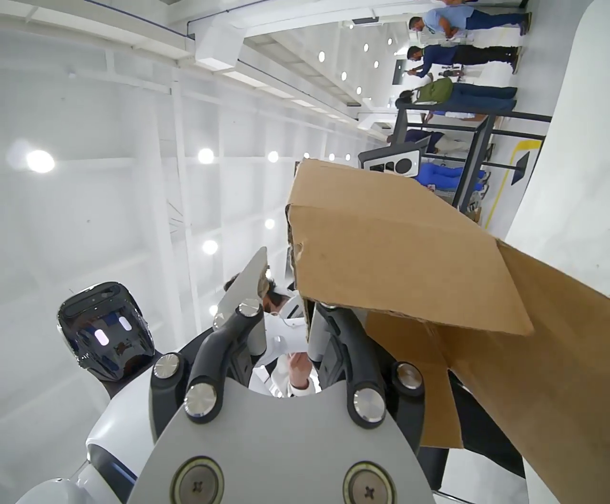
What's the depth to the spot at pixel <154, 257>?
3490 mm
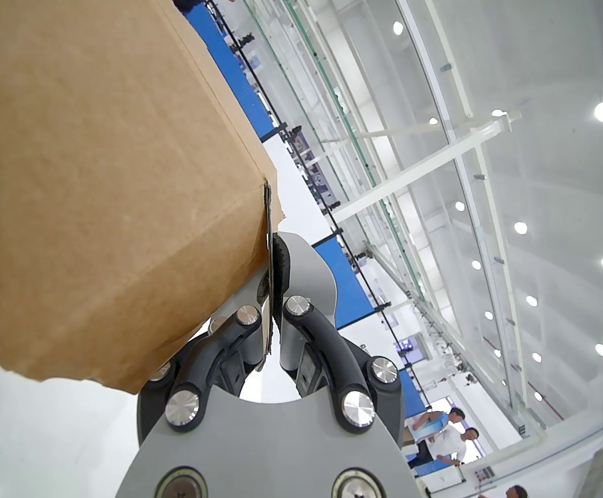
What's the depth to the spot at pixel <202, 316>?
98 mm
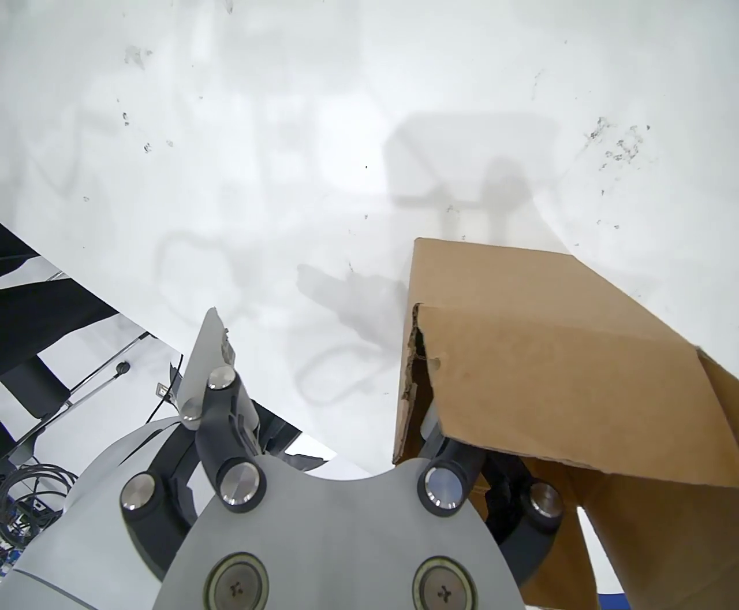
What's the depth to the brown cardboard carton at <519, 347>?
66 mm
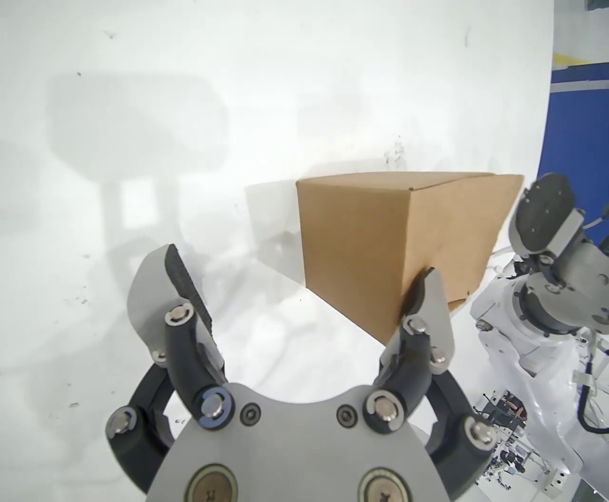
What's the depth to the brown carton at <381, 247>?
100 mm
